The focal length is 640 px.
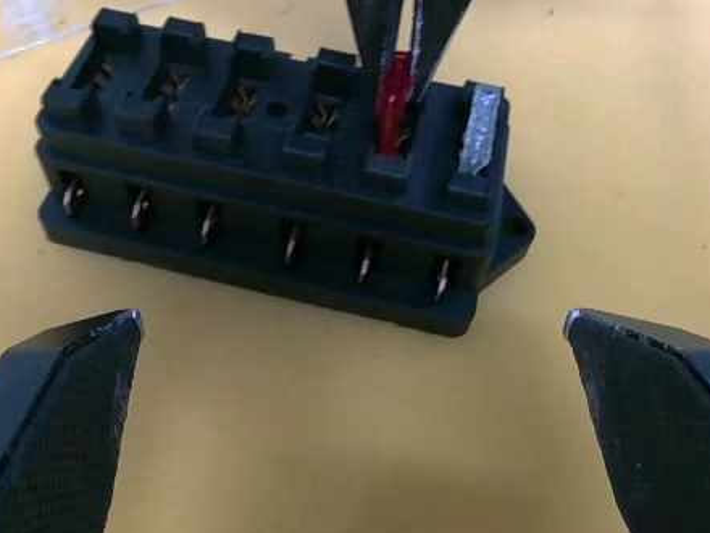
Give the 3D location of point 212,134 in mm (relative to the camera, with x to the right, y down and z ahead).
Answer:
(-26, -24, 114)

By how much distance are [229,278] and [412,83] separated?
0.172ft

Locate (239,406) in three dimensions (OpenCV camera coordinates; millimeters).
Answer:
(-22, 27, 118)

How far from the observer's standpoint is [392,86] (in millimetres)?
119

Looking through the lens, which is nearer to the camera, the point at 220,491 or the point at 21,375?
the point at 21,375

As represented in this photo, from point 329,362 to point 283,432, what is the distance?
18mm

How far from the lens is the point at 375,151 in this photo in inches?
4.67

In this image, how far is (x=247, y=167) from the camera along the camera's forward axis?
0.116 meters

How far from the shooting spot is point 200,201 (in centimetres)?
12.2

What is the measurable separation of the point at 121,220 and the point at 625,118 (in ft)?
0.426

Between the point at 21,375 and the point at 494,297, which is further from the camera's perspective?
the point at 494,297

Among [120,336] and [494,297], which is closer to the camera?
[120,336]

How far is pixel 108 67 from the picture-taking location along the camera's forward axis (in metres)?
0.128

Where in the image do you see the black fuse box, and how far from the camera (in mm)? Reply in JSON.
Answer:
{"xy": [262, 170], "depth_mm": 116}

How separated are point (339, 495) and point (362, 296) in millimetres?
37

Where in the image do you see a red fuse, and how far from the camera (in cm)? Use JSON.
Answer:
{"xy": [394, 120], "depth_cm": 12.0}

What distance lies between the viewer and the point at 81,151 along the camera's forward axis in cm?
12.0

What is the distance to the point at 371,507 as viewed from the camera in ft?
0.358

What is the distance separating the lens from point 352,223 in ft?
0.388
